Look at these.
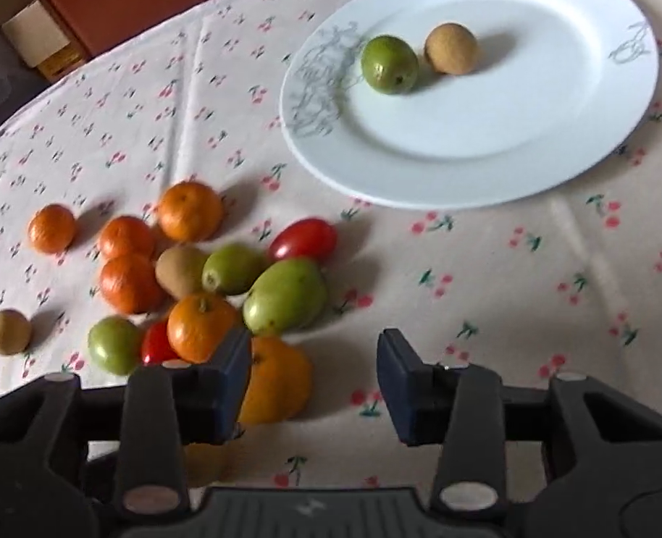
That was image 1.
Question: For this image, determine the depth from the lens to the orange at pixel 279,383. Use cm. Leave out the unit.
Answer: 19.0

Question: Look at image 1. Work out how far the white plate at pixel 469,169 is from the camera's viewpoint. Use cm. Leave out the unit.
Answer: 22.5

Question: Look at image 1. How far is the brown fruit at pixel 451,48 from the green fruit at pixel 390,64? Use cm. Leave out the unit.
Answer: 3.3

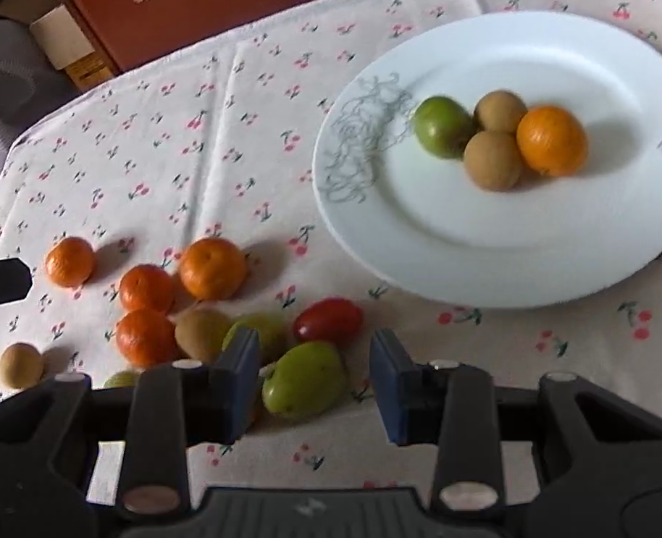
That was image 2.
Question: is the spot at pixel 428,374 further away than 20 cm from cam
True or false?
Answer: False.

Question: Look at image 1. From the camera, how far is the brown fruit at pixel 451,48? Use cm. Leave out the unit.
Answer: 24.8

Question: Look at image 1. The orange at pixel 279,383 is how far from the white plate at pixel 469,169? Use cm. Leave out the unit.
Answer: 12.0

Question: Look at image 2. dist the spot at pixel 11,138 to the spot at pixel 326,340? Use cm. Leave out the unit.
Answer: 53.9

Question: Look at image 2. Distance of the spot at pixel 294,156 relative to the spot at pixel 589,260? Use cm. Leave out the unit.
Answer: 17.9

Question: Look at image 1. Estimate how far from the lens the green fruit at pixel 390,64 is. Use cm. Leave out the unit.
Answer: 25.7

